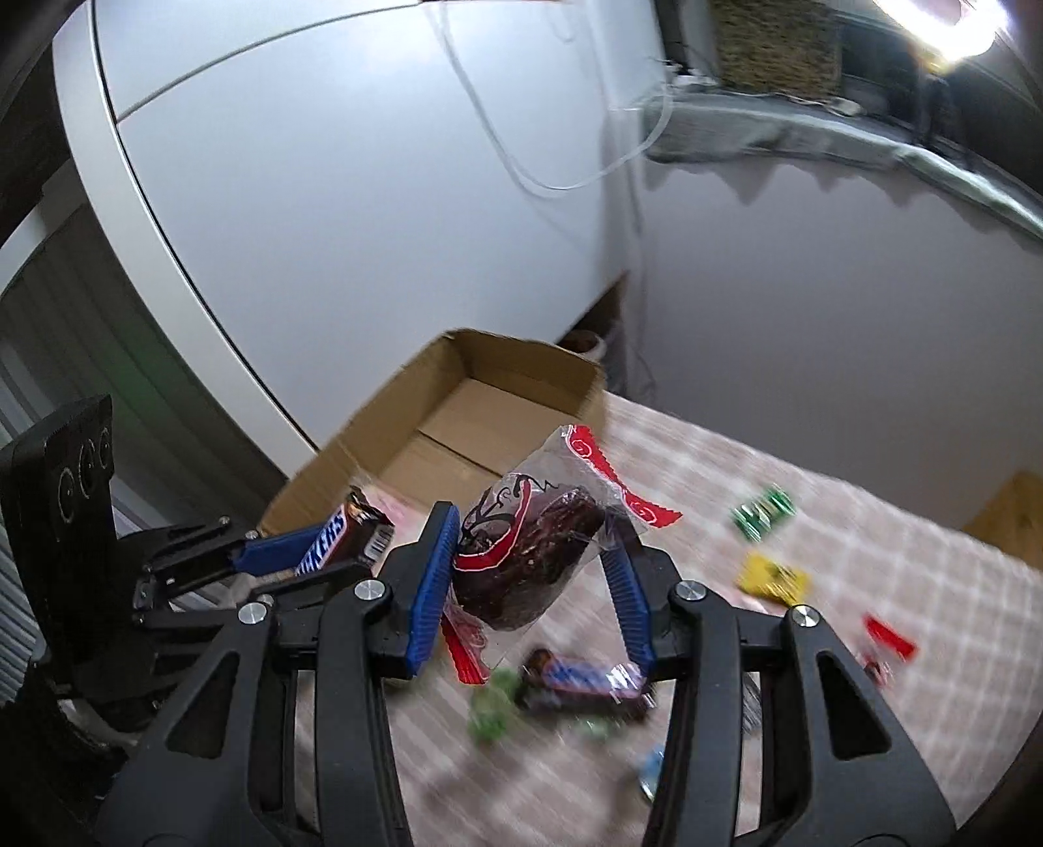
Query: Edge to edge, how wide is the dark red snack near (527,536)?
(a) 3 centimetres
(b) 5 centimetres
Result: a
